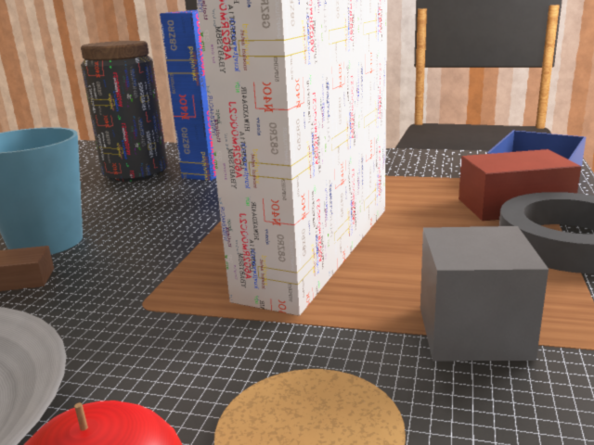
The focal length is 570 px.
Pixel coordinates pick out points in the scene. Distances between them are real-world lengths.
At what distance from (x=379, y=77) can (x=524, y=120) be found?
8.091 ft

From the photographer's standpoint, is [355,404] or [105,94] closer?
[355,404]

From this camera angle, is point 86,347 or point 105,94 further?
point 105,94

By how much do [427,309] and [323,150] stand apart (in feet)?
0.410

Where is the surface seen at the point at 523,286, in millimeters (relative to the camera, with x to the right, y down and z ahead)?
(123, 35, 303)

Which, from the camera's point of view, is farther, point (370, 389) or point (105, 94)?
point (105, 94)

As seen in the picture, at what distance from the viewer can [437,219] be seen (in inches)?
20.53

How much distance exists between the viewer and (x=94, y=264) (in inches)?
18.55

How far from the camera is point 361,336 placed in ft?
1.164

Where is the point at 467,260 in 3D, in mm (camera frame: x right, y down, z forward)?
(95, 21, 312)

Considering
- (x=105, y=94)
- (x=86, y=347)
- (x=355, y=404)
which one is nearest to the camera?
(x=355, y=404)

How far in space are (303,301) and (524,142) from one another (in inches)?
16.72

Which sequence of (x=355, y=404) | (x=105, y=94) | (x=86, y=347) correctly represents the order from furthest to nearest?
(x=105, y=94)
(x=86, y=347)
(x=355, y=404)

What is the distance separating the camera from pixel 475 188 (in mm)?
519

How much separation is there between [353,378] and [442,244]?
9.4 centimetres

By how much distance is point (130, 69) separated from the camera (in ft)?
2.061

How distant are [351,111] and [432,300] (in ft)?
0.555

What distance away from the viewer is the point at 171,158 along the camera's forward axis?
0.765 m

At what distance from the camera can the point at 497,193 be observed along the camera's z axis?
19.77 inches

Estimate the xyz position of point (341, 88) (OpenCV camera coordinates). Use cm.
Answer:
(3.1, -9.5, 40.0)

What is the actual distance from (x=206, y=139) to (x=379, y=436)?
0.446 m

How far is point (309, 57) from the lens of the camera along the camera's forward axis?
344 millimetres

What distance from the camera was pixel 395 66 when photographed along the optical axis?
279.2 cm
